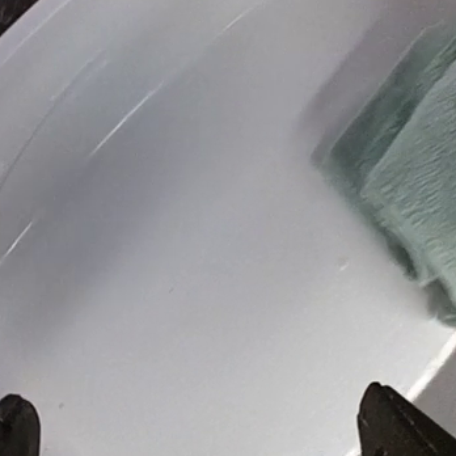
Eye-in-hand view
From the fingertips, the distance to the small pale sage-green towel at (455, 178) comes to 12cm.
